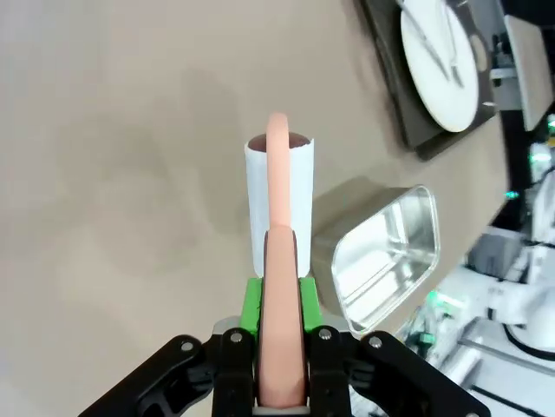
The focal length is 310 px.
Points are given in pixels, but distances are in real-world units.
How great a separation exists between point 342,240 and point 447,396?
9.27 inches

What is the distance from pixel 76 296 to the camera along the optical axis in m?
0.23

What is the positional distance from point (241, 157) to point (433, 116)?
0.30m

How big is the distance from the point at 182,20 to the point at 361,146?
25.2cm

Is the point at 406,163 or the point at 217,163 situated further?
the point at 406,163

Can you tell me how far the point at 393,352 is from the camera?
93 millimetres

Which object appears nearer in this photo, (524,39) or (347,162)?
(347,162)

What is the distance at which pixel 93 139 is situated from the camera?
0.23 metres

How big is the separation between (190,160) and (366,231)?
0.24 metres

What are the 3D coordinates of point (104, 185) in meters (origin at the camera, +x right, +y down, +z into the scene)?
(-0.144, -0.023, 0.235)

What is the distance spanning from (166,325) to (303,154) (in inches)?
8.20

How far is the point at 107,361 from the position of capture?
246 millimetres

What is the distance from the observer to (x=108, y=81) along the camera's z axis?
0.22 m

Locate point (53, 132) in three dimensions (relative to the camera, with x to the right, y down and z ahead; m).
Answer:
(-0.182, -0.066, 0.206)

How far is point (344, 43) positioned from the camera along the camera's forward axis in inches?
13.71

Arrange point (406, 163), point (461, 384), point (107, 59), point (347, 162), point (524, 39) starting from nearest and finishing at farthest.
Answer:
point (107, 59)
point (347, 162)
point (406, 163)
point (461, 384)
point (524, 39)

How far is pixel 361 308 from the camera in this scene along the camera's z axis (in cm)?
36.6

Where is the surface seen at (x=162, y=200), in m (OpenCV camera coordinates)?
(-0.100, -0.011, 0.263)

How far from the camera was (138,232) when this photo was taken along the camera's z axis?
0.836 feet

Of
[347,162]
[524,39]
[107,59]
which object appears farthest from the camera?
[524,39]

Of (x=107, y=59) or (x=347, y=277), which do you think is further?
(x=347, y=277)

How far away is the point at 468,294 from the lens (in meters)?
0.70

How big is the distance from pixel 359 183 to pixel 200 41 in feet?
0.81
